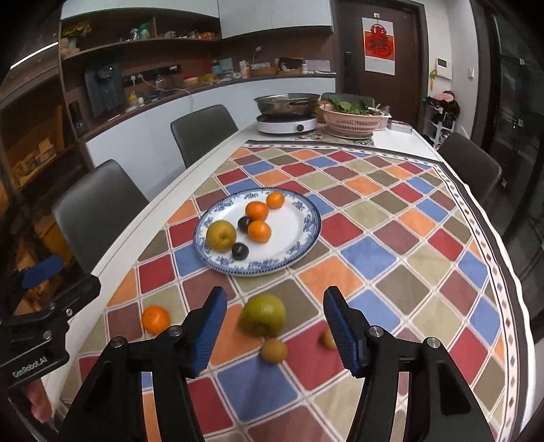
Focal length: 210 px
At what distance from the camera does the surface at column 209, row 258 appear? [cm] 30.5 cm
What is the distance between the camera and the surface at column 257, row 323? [cm] 20.3 cm
Which is farther away in this picture, the surface at column 268, row 386 or the surface at column 144, row 226? the surface at column 144, row 226
Now find how far the surface at column 209, row 258 is from the surface at column 381, row 169. [cm] 47.5 cm
How far back from the lens is the surface at column 245, row 238? [cm] 34.2 cm
Along the viewing direction, how far away is the surface at column 381, row 169? [cm] 49.0 cm
